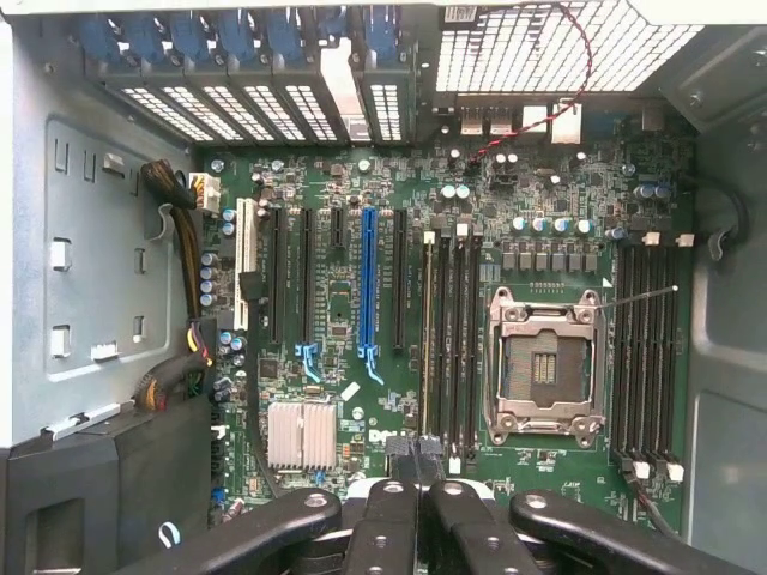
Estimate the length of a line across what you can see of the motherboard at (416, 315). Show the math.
Actual size ≈ 31.8 cm
Edges: (205, 306), (688, 327)
Size in pixels = √((688 − 205)² + (327 − 306)²) = 483 px
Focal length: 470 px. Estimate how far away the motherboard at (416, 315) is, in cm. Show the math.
Depth = focal length × actual size / size in pixels = 470 × 31.8 / 483 = 30.9 cm
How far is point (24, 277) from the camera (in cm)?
18.7
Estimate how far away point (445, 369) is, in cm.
30.9
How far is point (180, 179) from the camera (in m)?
0.30
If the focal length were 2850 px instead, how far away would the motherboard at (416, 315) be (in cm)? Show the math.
Depth = focal length × actual size / size in pixels = 2850 × 31.8 / 483 = 187.6 cm
